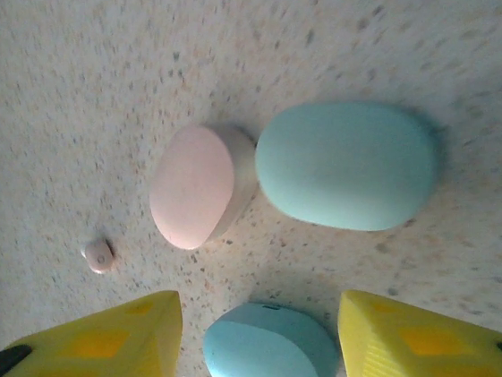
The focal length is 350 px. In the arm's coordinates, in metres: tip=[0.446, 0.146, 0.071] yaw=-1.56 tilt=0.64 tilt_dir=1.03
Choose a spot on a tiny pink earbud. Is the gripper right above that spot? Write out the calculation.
Tiny pink earbud: pixel (99, 256)
Going straight down, the gripper lands at: (337, 245)
Offset right in the image ≈ -0.154 m
Offset up in the image ≈ -0.033 m
Image right, in the arm's axes = (cos(yaw), sin(yaw)) = (cos(-1.56), sin(-1.56)) = (0.011, -1.000)
Image up, in the arm's axes = (-sin(yaw), cos(yaw)) = (1.000, 0.011)
Move = offset right × image right + offset up × image up = -0.154 × (0.011, -1.000) + (-0.033) × (1.000, 0.011) = (-0.035, 0.154) m
New position = tip + move = (0.446, 0.146) + (-0.035, 0.154) = (0.411, 0.300) m
Distance to move = √((-0.035)² + 0.154²) = 0.158 m
Lined up (within 0.02 m)? 0.158 ≥ 0.02, so no
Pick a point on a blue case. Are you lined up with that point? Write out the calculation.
Blue case: pixel (271, 347)
Going straight down, the gripper lands at: (337, 245)
Offset right in the image ≈ -0.017 m
Offset up in the image ≈ -0.039 m
Image right, in the arm's axes = (cos(yaw), sin(yaw)) = (cos(-1.56), sin(-1.56)) = (0.011, -1.000)
Image up, in the arm's axes = (-sin(yaw), cos(yaw)) = (1.000, 0.011)
Move = offset right × image right + offset up × image up = -0.017 × (0.011, -1.000) + (-0.039) × (1.000, 0.011) = (-0.039, 0.017) m
New position = tip + move = (0.446, 0.146) + (-0.039, 0.017) = (0.407, 0.163) m
Distance to move = √((-0.039)² + 0.017²) = 0.043 m
Lined up (within 0.02 m)? 0.043 ≥ 0.02, so no
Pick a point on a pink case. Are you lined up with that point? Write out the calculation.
Pink case: pixel (198, 186)
Going straight down, the gripper lands at: (337, 245)
Offset right in the image ≈ -0.051 m
Offset up in the image ≈ 0.024 m
Image right, in the arm's axes = (cos(yaw), sin(yaw)) = (cos(-1.56), sin(-1.56)) = (0.011, -1.000)
Image up, in the arm's axes = (-sin(yaw), cos(yaw)) = (1.000, 0.011)
Move = offset right × image right + offset up × image up = -0.051 × (0.011, -1.000) + 0.024 × (1.000, 0.011) = (0.023, 0.051) m
New position = tip + move = (0.446, 0.146) + (0.023, 0.051) = (0.469, 0.197) m
Distance to move = √(0.023² + 0.051²) = 0.056 m
Lined up (within 0.02 m)? 0.056 ≥ 0.02, so no
